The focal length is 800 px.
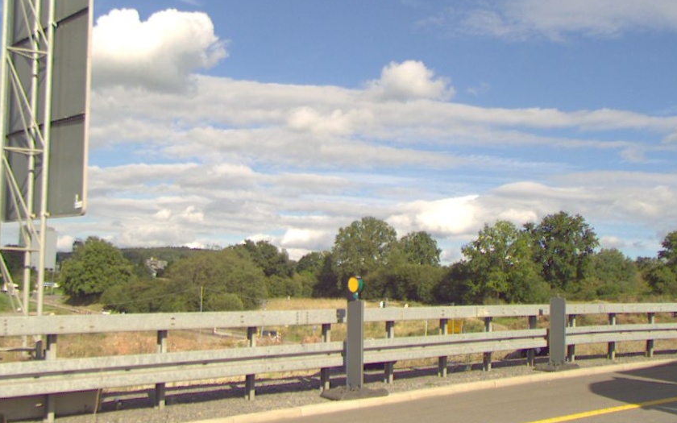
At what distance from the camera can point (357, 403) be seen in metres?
9.59

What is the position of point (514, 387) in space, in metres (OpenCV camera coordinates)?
(2.52, 2.44, 11.59)

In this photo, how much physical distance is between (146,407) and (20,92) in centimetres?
375

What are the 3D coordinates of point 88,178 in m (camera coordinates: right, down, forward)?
(-2.47, -0.32, 7.74)

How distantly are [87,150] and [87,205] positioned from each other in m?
0.53

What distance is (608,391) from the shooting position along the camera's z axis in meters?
11.3

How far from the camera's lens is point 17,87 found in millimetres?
8327

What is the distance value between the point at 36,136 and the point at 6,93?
56 centimetres

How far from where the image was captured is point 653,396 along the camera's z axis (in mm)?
10892

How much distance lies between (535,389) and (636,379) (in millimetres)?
2212

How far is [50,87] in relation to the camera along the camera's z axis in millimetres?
8293

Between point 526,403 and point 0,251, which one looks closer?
point 0,251

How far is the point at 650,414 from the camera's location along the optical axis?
928 centimetres

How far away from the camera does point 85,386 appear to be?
7540 mm

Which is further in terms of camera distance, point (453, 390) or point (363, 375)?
point (363, 375)

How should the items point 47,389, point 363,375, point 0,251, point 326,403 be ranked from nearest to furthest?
point 47,389 → point 0,251 → point 326,403 → point 363,375

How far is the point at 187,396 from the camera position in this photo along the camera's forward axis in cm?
944

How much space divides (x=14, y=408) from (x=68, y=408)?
592 millimetres

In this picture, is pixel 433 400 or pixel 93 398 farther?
pixel 433 400

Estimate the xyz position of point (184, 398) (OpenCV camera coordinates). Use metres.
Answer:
(-1.85, 2.13, 9.27)

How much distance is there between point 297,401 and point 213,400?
3.28 ft

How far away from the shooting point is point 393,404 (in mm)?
9817

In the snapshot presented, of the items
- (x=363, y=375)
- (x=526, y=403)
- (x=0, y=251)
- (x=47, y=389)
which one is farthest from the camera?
(x=363, y=375)
